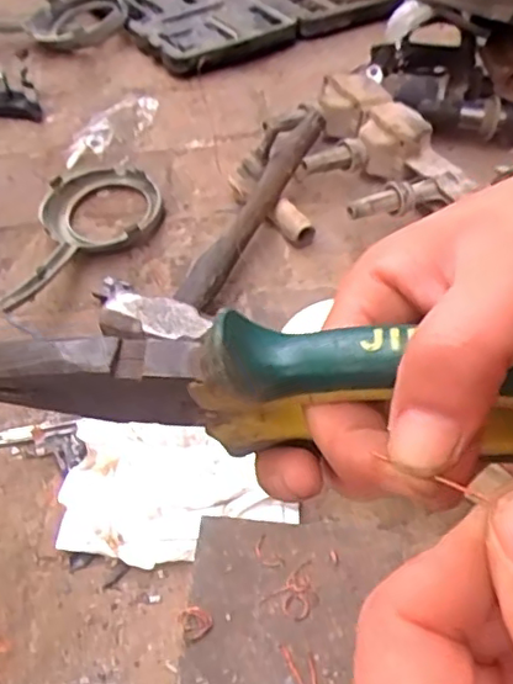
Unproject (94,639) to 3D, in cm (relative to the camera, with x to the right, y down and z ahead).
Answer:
(-9.8, 18.0, 41.9)

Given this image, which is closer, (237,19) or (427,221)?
(427,221)

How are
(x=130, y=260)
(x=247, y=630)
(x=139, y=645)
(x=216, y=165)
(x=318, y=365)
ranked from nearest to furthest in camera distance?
(x=318, y=365) → (x=247, y=630) → (x=139, y=645) → (x=130, y=260) → (x=216, y=165)

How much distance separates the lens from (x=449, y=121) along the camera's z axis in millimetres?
769

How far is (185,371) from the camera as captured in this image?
0.596ft

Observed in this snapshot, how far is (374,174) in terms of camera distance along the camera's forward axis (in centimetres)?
71.9

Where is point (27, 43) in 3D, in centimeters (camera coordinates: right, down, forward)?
(-27.9, -36.4, 85.9)

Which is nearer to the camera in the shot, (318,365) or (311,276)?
(318,365)

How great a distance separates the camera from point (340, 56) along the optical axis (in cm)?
90.6

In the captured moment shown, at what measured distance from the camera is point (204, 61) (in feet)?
2.808

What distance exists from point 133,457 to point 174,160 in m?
0.373

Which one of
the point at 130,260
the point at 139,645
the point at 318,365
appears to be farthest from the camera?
the point at 130,260

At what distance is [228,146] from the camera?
765mm

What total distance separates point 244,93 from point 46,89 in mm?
230

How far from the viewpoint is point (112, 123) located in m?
0.740

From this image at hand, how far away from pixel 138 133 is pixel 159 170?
0.222ft

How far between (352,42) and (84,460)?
2.303 ft

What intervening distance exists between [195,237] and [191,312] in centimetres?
14.3

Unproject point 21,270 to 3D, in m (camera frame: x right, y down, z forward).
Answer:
(-0.212, -0.064, 0.631)

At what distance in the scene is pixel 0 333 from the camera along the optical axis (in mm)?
590

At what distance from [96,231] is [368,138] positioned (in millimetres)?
284

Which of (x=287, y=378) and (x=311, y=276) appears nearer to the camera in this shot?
(x=287, y=378)

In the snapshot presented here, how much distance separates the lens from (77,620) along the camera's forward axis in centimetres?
42.5
